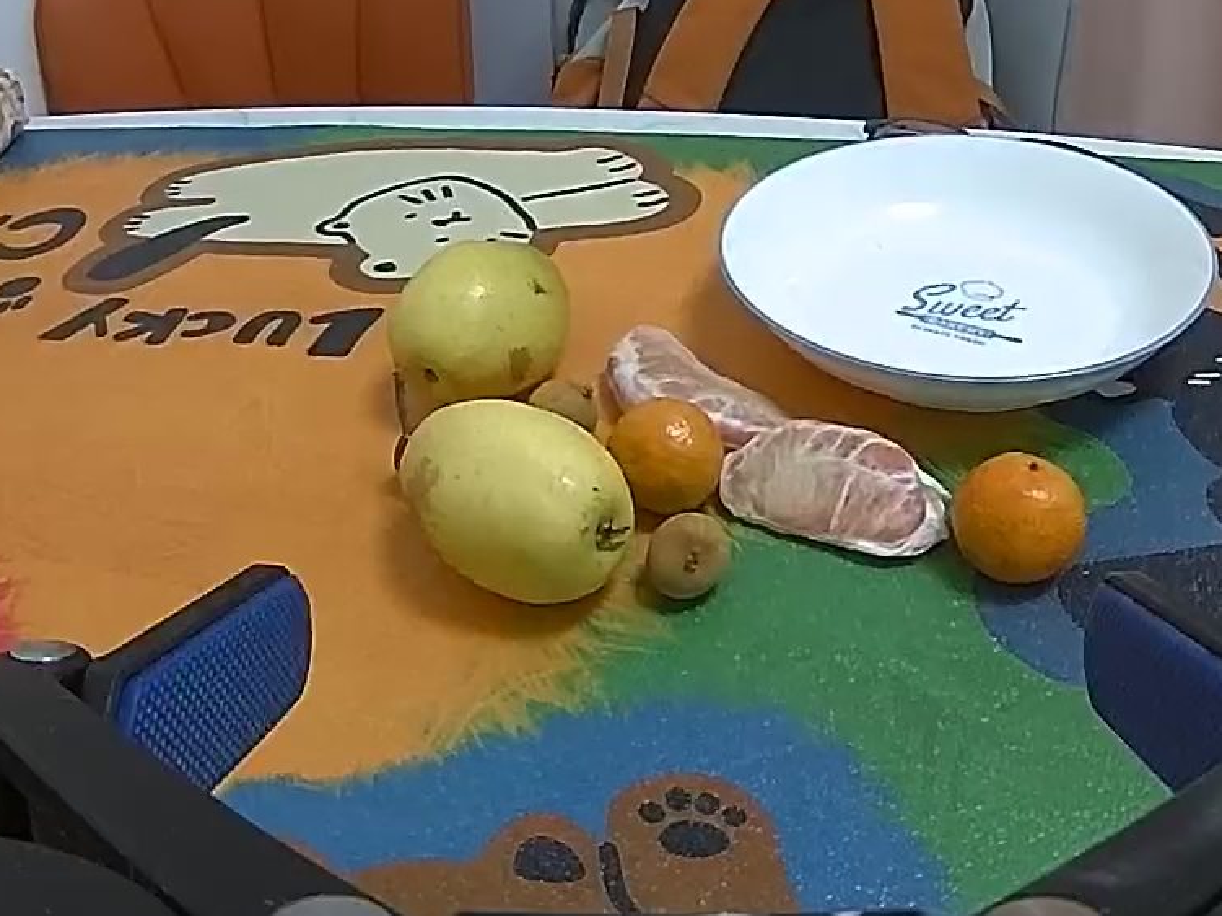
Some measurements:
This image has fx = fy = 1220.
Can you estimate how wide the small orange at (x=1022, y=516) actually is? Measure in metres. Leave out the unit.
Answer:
0.043
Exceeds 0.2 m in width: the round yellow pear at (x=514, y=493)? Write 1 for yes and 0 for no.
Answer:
0
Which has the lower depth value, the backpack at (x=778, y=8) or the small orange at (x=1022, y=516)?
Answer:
small orange
